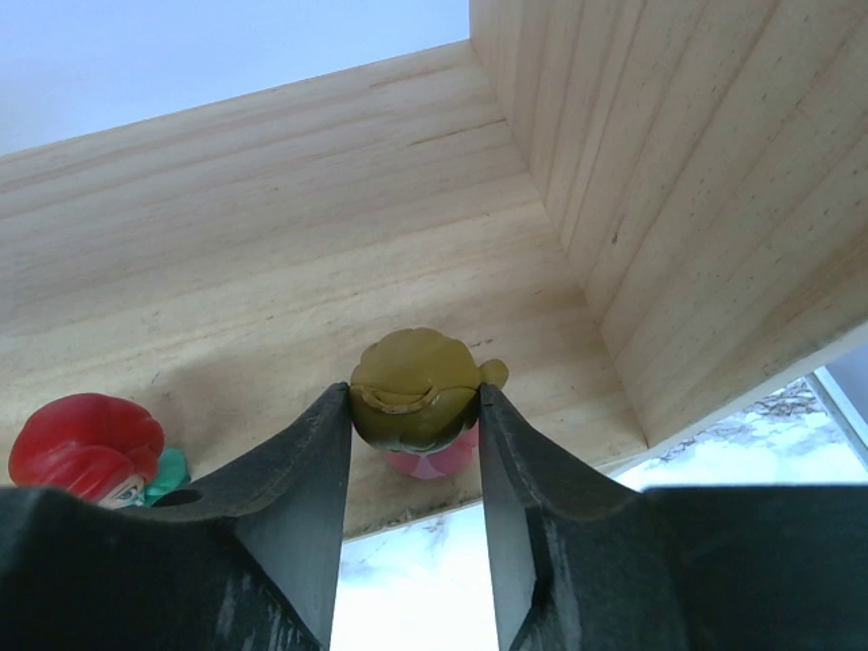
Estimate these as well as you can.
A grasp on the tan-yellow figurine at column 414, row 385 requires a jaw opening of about three centimetres.
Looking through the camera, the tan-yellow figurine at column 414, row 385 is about thirteen centimetres away.
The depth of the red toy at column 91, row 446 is thirteen centimetres.
